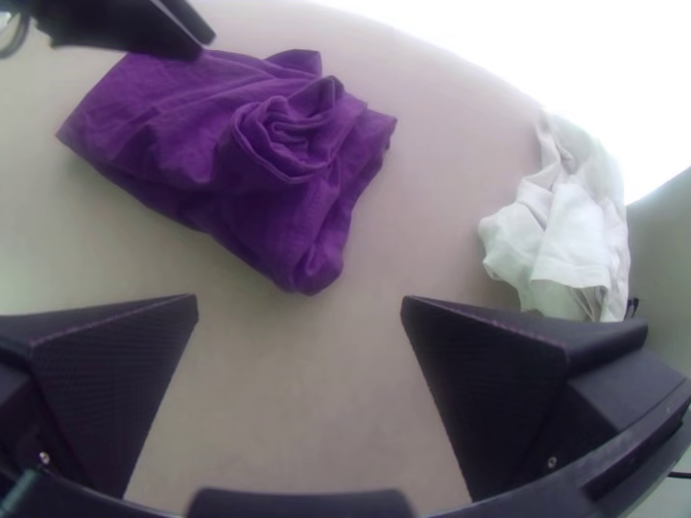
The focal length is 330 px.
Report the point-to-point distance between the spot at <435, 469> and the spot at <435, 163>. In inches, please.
11.6
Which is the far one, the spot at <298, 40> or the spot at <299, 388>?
spot at <298, 40>
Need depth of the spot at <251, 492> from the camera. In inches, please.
8.7
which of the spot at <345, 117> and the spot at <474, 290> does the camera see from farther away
spot at <474, 290>
